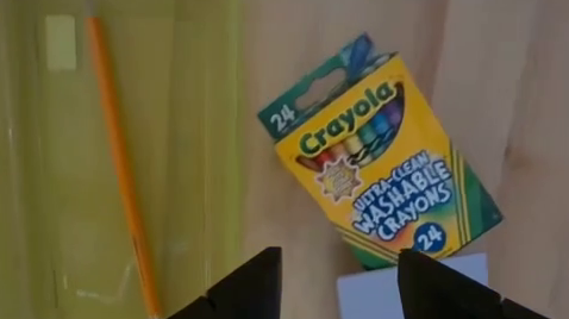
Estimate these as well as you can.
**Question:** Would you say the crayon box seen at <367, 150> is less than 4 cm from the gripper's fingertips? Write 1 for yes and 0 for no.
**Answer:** 0

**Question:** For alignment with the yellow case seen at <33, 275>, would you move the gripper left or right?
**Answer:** Left.

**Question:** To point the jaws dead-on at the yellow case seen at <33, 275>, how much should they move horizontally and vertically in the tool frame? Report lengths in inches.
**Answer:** 6.5 in to the left, 2.2 in down.

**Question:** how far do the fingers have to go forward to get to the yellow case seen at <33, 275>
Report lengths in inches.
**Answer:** 3.5 in.

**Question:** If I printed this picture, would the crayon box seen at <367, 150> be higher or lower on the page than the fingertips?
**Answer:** Higher.

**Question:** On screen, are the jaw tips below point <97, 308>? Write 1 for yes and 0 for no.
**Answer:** 0.

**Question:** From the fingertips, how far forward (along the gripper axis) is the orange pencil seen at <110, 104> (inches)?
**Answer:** 4.1 in.

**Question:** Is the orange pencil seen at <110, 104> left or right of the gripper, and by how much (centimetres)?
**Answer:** 11.3 cm to the left.

